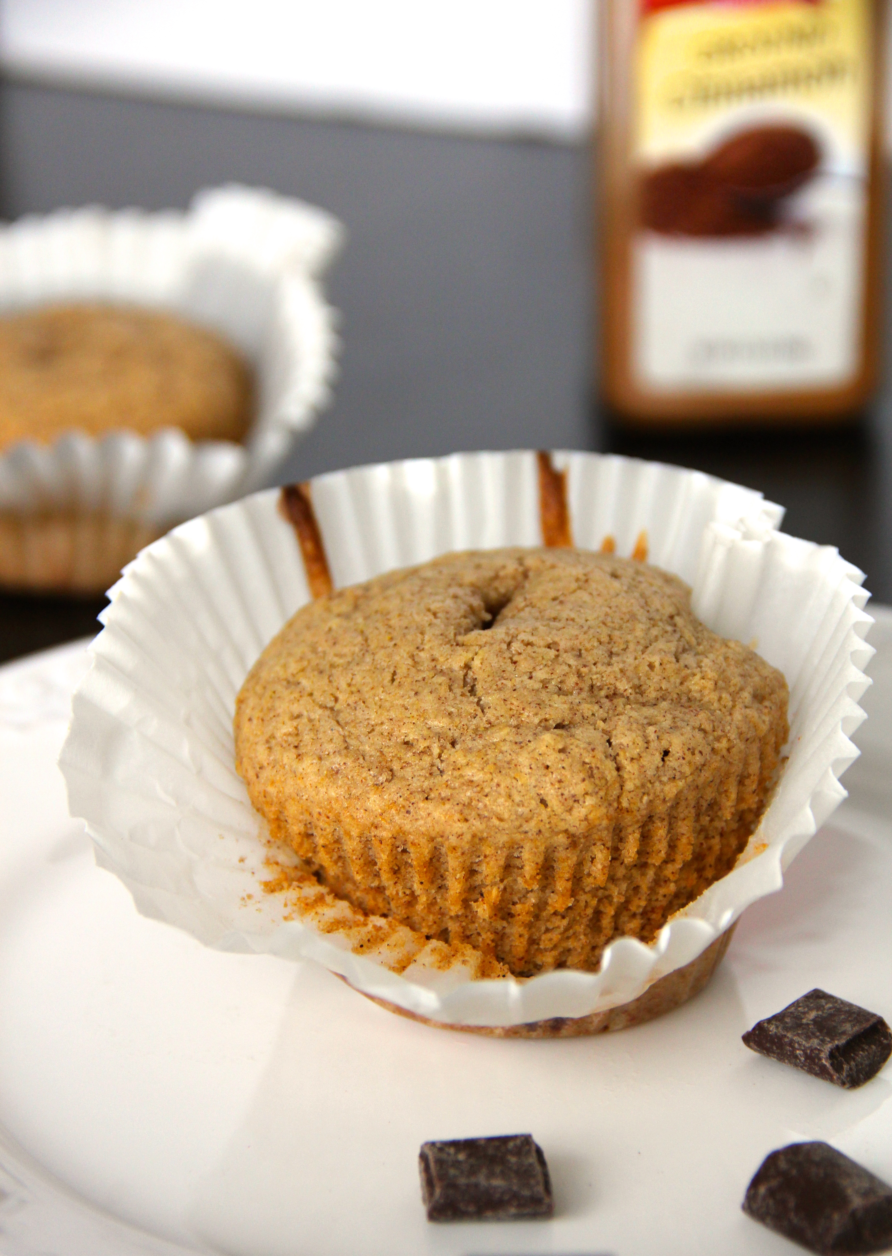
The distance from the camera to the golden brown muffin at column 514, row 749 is 25.9 centimeters.
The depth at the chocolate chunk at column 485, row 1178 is 23.9 centimeters.
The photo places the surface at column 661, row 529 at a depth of 32.0 centimeters.
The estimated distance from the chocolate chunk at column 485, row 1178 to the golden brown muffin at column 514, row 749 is 5.2 centimeters.
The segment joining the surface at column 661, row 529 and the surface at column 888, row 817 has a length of 5.4 centimeters.
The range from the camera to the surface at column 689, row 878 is 26.9 centimeters.
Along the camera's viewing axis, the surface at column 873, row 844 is 30.4 centimeters out.
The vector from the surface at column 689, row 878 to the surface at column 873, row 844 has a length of 4.6 centimeters.
